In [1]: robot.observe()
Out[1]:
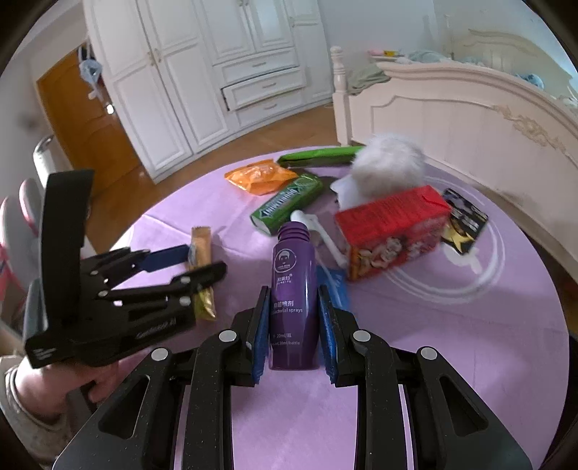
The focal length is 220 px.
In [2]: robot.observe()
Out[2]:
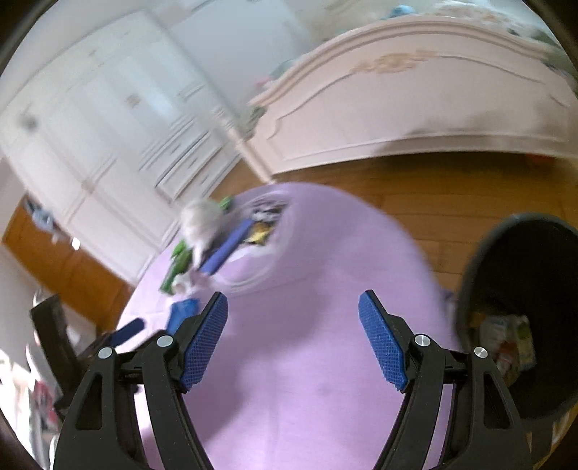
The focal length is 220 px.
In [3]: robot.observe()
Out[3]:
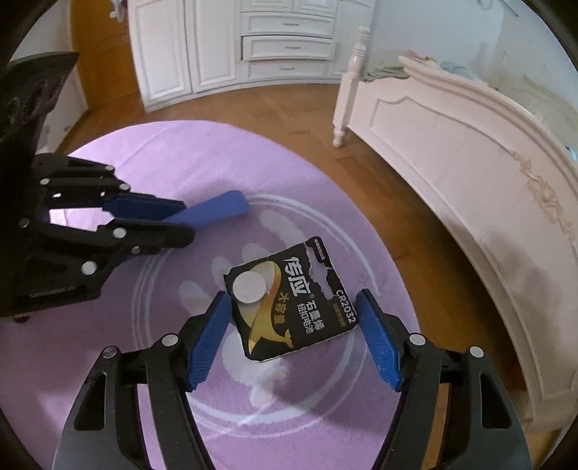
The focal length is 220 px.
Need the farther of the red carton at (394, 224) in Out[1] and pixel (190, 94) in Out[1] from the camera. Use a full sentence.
Between pixel (190, 94) in Out[1] and the red carton at (394, 224) in Out[1], the one that lies farther from the camera is pixel (190, 94) in Out[1].

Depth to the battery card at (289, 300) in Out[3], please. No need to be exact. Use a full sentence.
The z-distance from the camera to the battery card at (289, 300) in Out[3] is 120 millimeters.

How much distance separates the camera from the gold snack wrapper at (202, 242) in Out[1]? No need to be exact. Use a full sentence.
From where the picture was taken, the gold snack wrapper at (202, 242) in Out[1] is about 211 millimeters away.

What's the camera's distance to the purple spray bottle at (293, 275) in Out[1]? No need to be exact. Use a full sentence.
The depth at the purple spray bottle at (293, 275) in Out[1] is 115 millimeters.

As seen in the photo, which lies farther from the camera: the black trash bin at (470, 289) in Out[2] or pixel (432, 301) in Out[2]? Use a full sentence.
Measured from the camera, the farther of the black trash bin at (470, 289) in Out[2] and pixel (432, 301) in Out[2] is the black trash bin at (470, 289) in Out[2].

